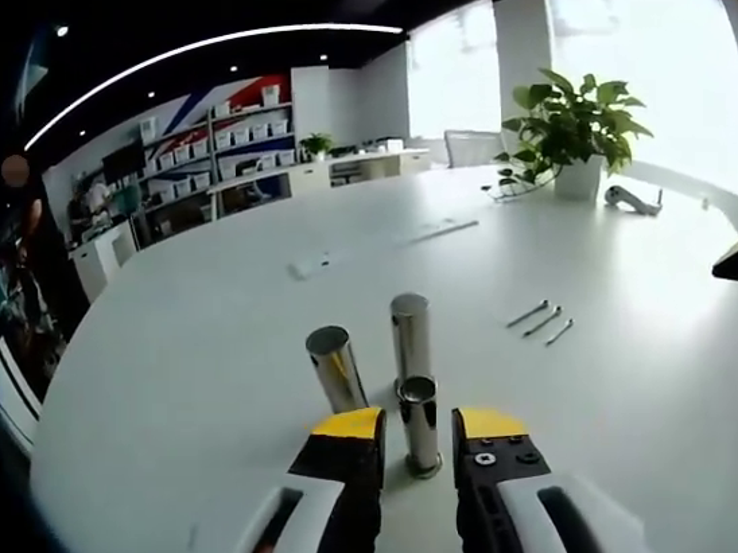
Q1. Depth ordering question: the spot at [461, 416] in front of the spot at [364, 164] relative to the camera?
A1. yes

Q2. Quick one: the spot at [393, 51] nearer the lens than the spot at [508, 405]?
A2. no

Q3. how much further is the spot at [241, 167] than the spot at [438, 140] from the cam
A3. 0.87 meters

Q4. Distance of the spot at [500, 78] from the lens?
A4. 2.17 meters

